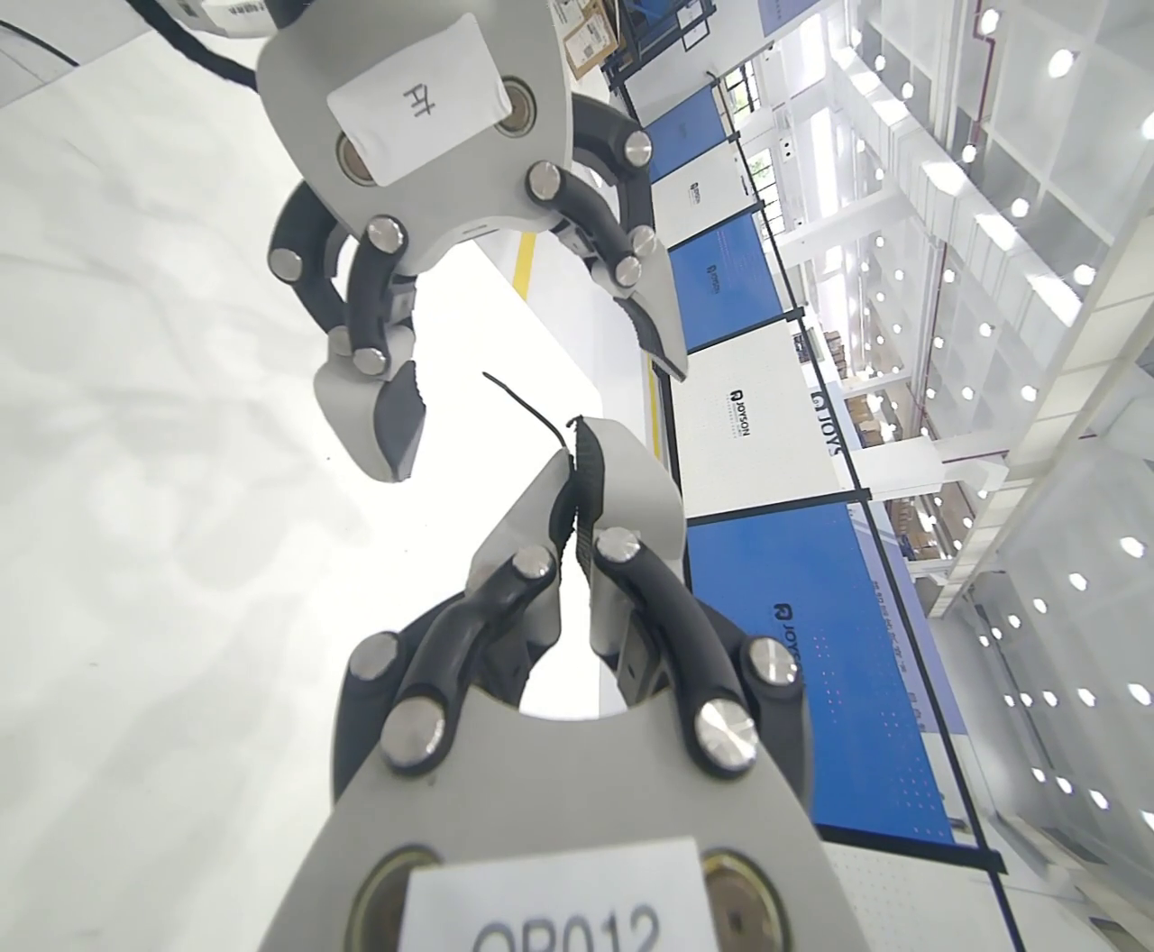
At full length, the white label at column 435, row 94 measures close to 4 cm.
